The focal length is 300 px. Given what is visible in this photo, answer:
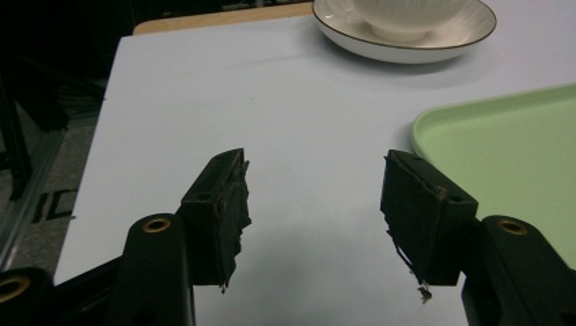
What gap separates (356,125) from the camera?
0.752ft

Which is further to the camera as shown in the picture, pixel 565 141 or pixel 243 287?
pixel 565 141

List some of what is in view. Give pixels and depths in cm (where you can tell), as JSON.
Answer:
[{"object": "flat light-green rectangular tray", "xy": [501, 148], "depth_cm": 20.6}, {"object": "white dark-rimmed saucer", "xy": [408, 46]}]

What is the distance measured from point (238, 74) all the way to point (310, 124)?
0.327ft

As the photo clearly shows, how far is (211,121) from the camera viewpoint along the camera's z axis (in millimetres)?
236

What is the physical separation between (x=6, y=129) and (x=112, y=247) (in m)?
1.126

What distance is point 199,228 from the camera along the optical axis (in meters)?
0.073

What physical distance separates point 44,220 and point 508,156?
3.757 ft

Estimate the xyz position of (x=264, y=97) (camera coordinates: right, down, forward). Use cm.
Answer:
(-2.1, -5.8, 25.7)

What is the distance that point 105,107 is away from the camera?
0.826 ft

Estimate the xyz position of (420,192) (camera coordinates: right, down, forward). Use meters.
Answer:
(0.037, 0.008, 0.081)

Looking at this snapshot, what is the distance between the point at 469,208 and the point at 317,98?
0.640 ft

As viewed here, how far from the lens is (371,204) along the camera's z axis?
18.0cm

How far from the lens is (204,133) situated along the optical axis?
22.6 cm

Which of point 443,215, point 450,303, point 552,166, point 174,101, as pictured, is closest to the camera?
point 443,215

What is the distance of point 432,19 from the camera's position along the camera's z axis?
26.5 centimetres

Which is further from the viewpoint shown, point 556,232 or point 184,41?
point 184,41

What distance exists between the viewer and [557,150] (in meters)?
0.204
